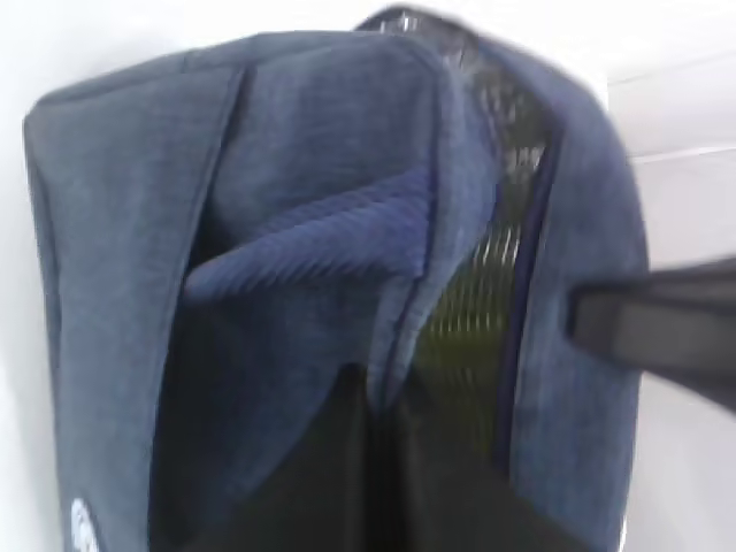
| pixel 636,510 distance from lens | 45 in |
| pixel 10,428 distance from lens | 10 in |
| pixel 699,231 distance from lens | 42 in |
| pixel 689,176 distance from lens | 42 in |
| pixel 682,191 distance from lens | 42 in |
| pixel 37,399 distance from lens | 10 in |
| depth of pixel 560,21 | 23 in |
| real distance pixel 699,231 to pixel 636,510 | 22 in |
